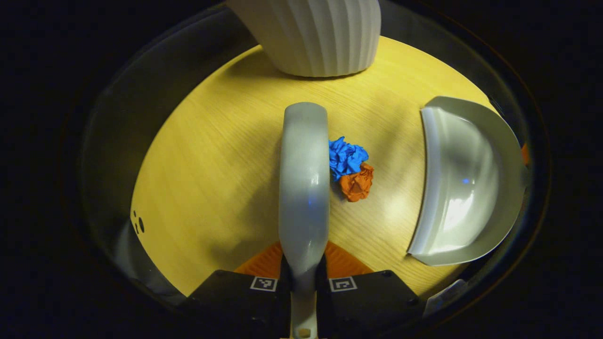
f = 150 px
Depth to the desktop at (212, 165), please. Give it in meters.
roughly 0.177m
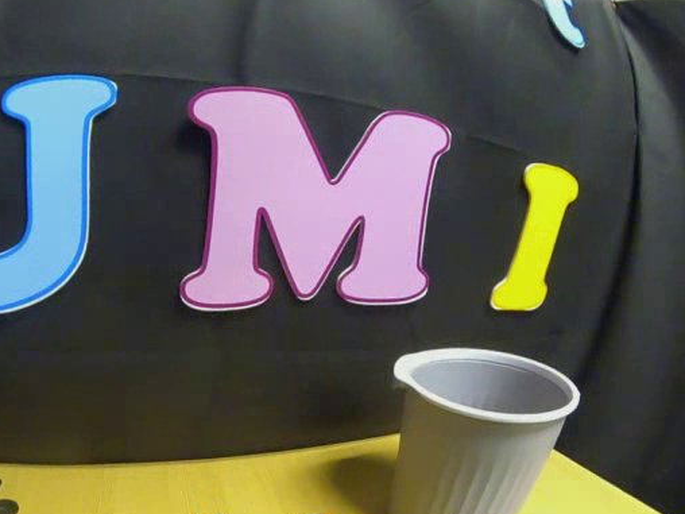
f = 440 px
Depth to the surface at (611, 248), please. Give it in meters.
roughly 0.670m
